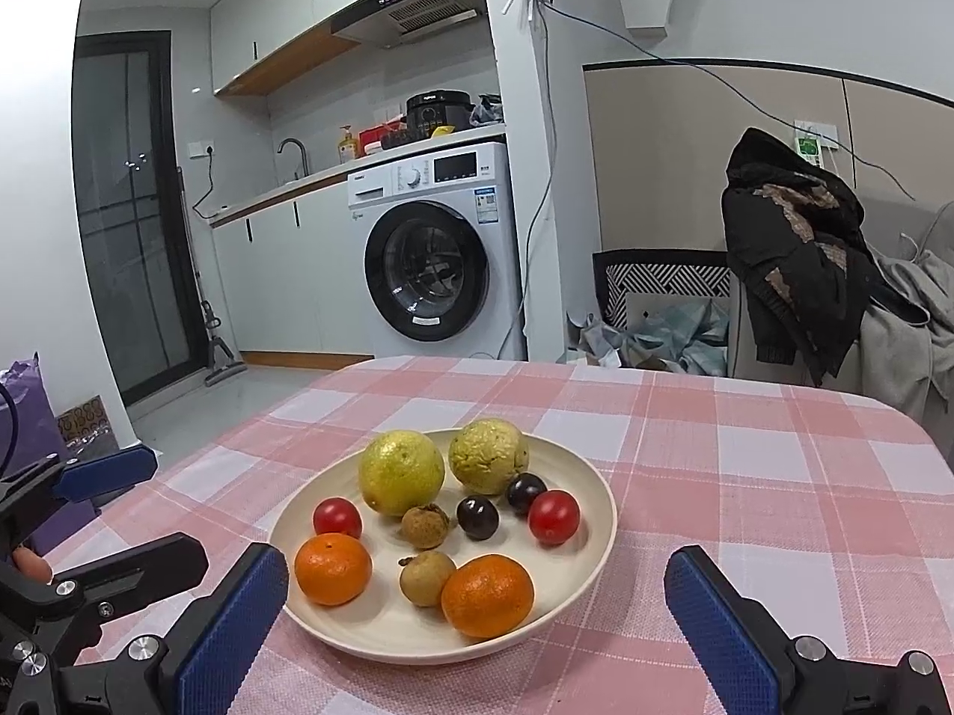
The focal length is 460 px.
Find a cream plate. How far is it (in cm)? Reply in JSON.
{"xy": [378, 624], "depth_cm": 20.7}
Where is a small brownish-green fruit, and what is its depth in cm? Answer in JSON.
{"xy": [423, 577], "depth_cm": 20.6}
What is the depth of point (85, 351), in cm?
114.1
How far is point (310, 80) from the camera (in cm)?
190.2
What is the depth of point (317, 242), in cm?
173.7
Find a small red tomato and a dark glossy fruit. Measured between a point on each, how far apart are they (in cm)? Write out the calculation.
Small red tomato: pixel (552, 522), depth ≈ 23.7 cm
Dark glossy fruit: pixel (477, 515), depth ≈ 25.1 cm
Difference across the image ≈ 4.0 cm
Depth difference = 25.1 - 23.7 = 1.4 cm
Total distance = √(difference across the image² + depth difference²) = √(4.0² + 1.4²) = 4.2 cm
